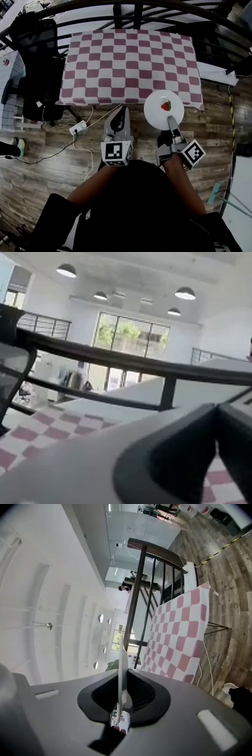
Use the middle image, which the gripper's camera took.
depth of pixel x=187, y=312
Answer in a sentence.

The scene depth at pixel x=187, y=312 is 17.5 ft.

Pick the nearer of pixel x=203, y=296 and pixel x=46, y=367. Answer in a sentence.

Depth-wise, of pixel x=203, y=296 and pixel x=46, y=367, the nearer is pixel x=203, y=296.

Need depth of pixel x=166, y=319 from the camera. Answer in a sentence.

Along the camera's viewing axis, pixel x=166, y=319 is 18.3 ft out.

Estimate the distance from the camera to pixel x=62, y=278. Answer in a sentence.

The distance from the camera to pixel x=62, y=278 comes out to 19.7 ft.

